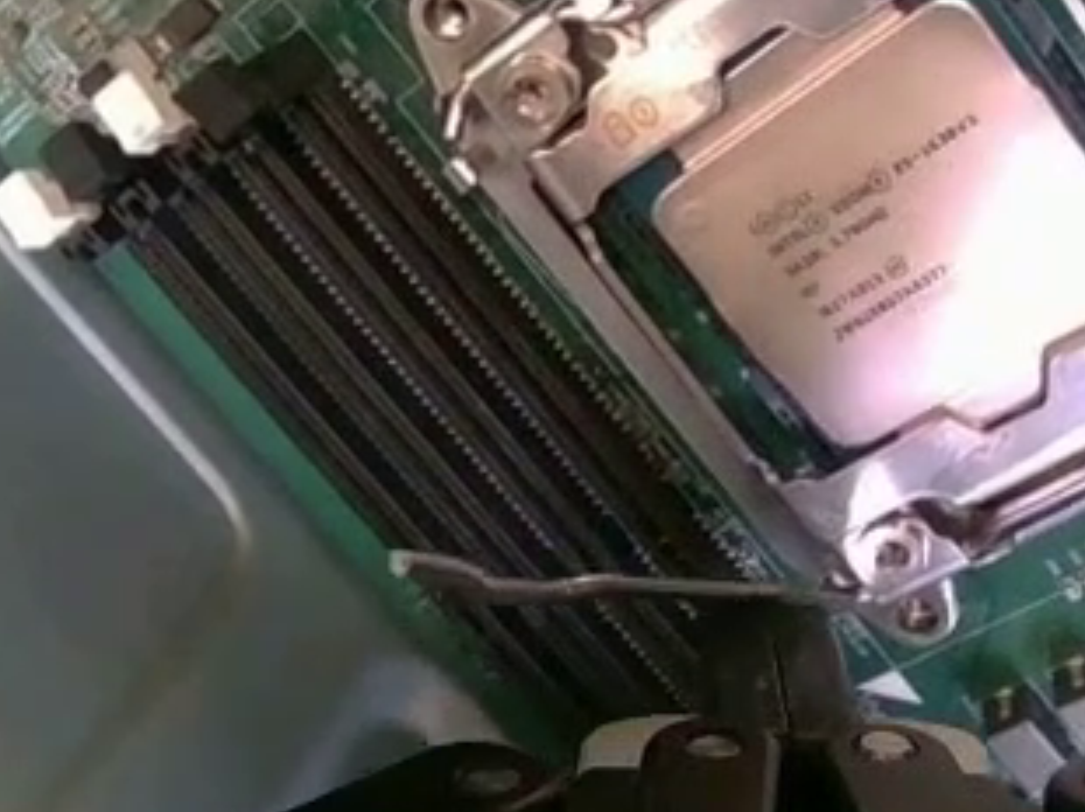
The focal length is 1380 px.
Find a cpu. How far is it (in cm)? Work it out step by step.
Pixel: (918, 257)
Edge pixels: (755, 357), (1065, 124)
Size in the image = sqrt((1065 - 755)^2 + (357 - 124)^2) = 388 px
True size: about 4.2 cm
Depth = focal length * true size / size in the image = 1380 * 4.2 / 388 = 14.9 cm
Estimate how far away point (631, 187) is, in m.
0.153
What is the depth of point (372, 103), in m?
0.163
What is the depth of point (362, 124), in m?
0.161
